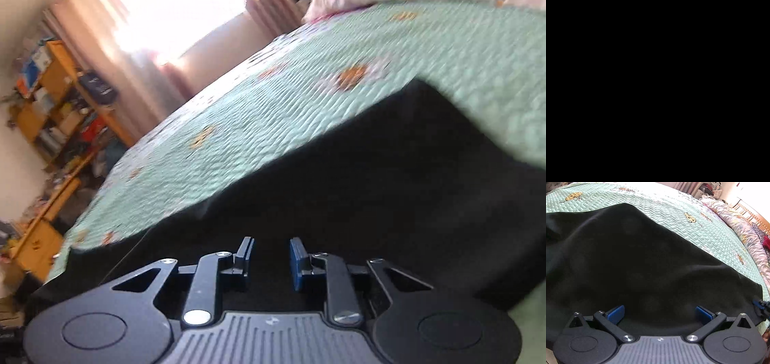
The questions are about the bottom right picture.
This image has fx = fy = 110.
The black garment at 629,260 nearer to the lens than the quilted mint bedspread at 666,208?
Yep.
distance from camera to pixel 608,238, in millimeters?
171 millimeters.
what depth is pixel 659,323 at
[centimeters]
15.2 centimeters.
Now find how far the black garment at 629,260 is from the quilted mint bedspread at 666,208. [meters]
0.416 meters.
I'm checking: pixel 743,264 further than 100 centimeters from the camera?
Nope.
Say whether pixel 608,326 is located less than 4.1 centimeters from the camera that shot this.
Nope.
